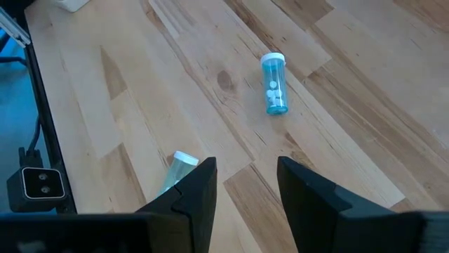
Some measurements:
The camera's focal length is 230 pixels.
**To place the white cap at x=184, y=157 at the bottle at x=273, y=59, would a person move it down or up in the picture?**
up

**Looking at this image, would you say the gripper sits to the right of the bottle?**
nope

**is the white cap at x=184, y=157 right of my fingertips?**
nope

